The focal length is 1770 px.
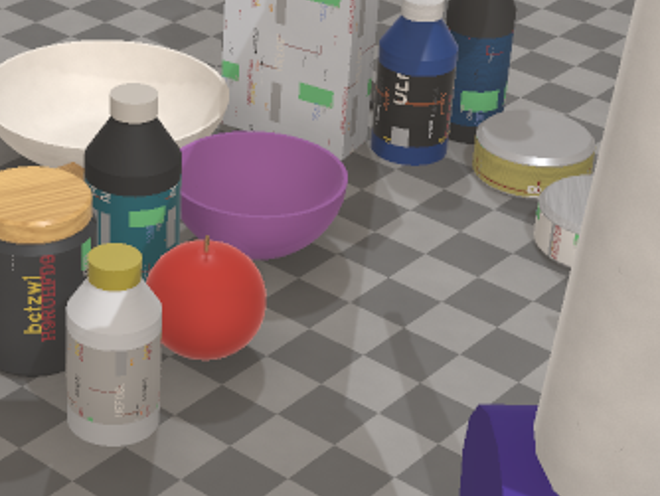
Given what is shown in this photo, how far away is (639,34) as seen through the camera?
22.88 inches

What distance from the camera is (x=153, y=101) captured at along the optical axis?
1.07 metres

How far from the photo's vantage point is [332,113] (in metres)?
1.30

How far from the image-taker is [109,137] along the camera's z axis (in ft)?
3.54

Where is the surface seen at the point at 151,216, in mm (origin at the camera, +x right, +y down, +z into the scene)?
(-111, -19, 1093)

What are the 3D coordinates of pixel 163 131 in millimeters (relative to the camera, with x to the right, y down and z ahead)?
(-103, -72, 1091)

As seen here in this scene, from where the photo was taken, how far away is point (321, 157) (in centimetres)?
122.0

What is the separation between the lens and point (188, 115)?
1.33 m

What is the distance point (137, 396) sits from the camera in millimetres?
990

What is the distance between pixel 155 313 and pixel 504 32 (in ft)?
1.47

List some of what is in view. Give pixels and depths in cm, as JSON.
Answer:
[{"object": "box", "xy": [301, 16], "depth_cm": 127.8}, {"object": "jar", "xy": [26, 265], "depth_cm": 100.6}, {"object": "bottle", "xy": [135, 176], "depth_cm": 107.6}]

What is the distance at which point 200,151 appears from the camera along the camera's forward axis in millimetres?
1220
